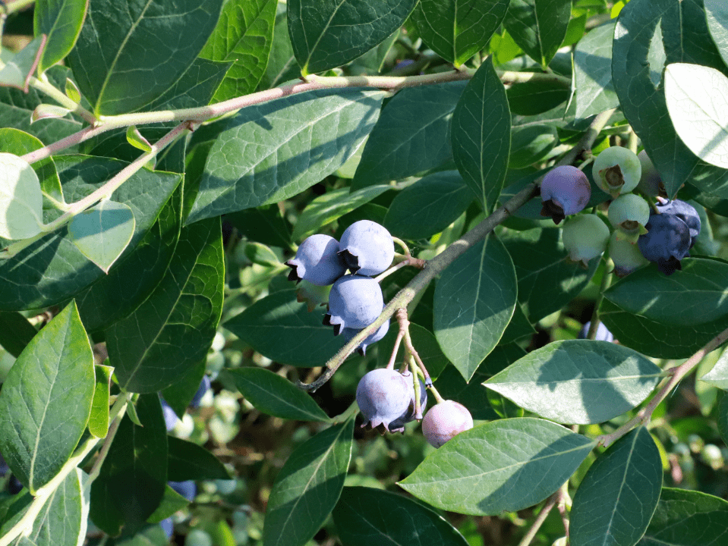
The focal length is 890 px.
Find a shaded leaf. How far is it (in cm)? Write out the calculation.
Position in the image: (498, 467)
Opposite edges: (404, 488), (594, 444)
Size in pixels = sqrt((594 - 404)^2 + (488 - 444)^2) = 195 px
True size ≈ 4.5 cm
Depth = focal length * true size / size in pixels = 890 * 4.5 / 195 = 20.5 cm
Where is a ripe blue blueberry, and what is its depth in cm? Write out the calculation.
Position in the image: (382, 396)
Opposite edges: (374, 427), (390, 369)
Size in pixels = sqrt((390 - 374)^2 + (427 - 369)^2) = 60 px
True size ≈ 1.3 cm
Depth = focal length * true size / size in pixels = 890 * 1.3 / 60 = 19.3 cm
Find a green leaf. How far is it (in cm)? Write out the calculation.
Position in the image: (282, 148)
Opposite edges: (187, 221), (382, 93)
Size in pixels = sqrt((382 - 187)^2 + (221 - 93)^2) = 233 px
True size ≈ 5.9 cm
Depth = focal length * true size / size in pixels = 890 * 5.9 / 233 = 22.5 cm
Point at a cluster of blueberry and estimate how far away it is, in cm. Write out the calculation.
Position in the image: (623, 213)
Opposite edges: (543, 181), (691, 245)
Size in pixels = sqrt((691 - 543)^2 + (245 - 181)^2) = 161 px
True size ≈ 4.0 cm
Depth = focal length * true size / size in pixels = 890 * 4.0 / 161 = 22.1 cm
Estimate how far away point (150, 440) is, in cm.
28.9
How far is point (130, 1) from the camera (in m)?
0.188
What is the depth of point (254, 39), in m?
0.236
